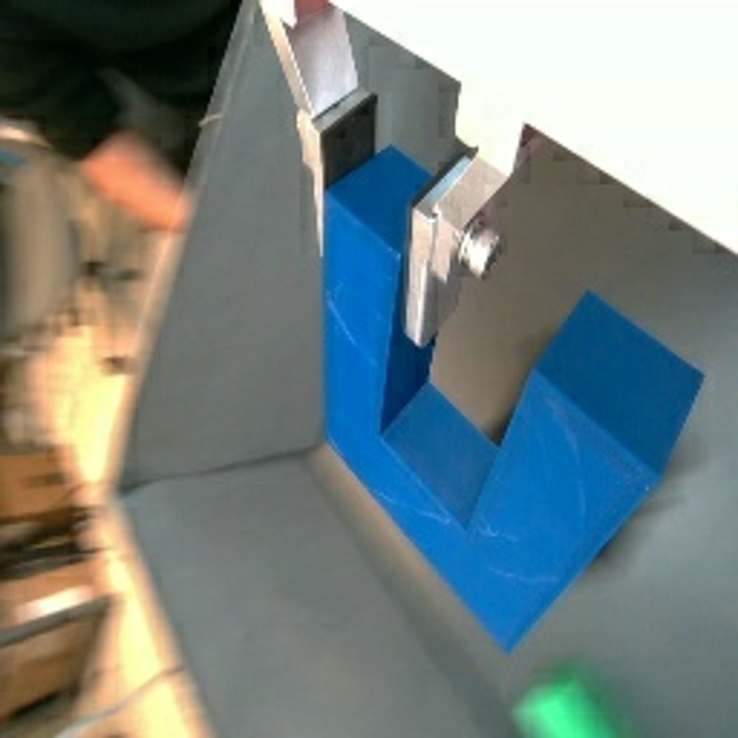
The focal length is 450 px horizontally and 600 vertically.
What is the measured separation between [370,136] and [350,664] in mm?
401

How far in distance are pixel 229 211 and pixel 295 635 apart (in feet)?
1.063

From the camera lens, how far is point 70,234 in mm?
1624

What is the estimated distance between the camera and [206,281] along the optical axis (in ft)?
1.525

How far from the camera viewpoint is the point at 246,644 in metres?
0.445

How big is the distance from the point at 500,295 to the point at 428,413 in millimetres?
264

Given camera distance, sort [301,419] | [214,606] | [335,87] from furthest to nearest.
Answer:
[301,419], [214,606], [335,87]

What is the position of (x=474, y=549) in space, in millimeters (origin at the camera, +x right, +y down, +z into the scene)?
(39, 47, 156)

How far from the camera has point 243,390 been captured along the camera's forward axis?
1.649ft

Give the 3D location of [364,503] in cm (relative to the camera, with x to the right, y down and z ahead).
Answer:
(0.4, 10.9, 48.7)

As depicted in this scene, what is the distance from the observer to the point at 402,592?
1.504 ft

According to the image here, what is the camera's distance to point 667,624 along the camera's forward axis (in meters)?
0.332

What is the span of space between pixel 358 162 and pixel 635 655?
0.365 metres

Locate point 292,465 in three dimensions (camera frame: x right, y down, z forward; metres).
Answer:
(-0.081, 0.087, 0.536)

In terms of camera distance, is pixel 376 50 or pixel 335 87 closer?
pixel 335 87

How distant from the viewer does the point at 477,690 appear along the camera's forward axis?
0.412 m

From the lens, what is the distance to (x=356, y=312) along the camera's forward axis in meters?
0.148

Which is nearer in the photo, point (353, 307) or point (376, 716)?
point (353, 307)

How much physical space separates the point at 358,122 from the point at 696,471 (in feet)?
1.087

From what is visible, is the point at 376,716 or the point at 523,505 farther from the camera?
the point at 376,716

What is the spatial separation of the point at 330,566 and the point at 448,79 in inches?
15.10

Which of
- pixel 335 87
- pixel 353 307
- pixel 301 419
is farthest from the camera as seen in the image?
pixel 301 419

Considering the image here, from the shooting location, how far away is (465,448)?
0.548 feet
